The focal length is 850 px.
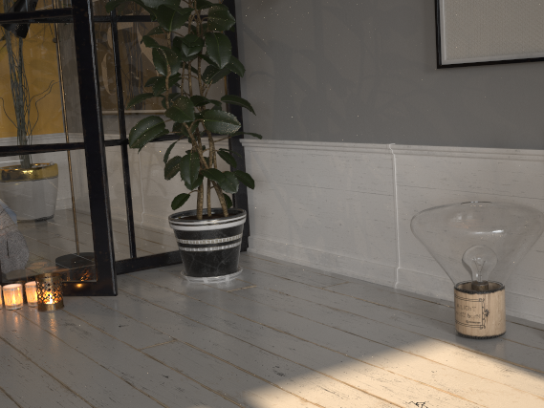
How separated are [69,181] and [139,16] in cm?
94

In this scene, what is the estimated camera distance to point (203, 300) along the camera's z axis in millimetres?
3491

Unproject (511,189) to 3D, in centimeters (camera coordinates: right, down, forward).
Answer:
(84, -5, 295)

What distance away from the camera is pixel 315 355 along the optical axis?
270 cm

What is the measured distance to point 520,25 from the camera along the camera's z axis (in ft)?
9.19

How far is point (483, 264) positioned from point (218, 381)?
89cm

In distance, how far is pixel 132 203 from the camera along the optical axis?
4109 mm

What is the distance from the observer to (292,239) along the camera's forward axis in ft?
13.6

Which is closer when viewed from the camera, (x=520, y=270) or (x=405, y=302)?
(x=520, y=270)

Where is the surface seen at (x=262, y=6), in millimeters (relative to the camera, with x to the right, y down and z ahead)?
(-46, -964, 4111)

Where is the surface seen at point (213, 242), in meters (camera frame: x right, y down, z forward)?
(-0.26, 0.17, 3.76)

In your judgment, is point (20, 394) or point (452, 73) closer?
point (20, 394)

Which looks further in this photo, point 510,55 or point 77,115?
point 77,115

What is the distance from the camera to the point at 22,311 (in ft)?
11.5

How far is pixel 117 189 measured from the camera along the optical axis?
4.06m

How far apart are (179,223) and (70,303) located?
0.58 meters

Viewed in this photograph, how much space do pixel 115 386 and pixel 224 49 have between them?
1.58 metres

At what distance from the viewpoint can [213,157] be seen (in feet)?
13.0

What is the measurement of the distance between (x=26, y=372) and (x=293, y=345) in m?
0.87

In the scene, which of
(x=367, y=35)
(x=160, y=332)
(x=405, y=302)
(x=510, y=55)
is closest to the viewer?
(x=510, y=55)

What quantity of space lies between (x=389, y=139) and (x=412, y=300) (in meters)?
0.66

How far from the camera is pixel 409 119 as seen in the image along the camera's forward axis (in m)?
3.34

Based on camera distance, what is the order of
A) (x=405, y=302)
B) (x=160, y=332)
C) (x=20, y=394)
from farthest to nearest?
(x=405, y=302) > (x=160, y=332) > (x=20, y=394)
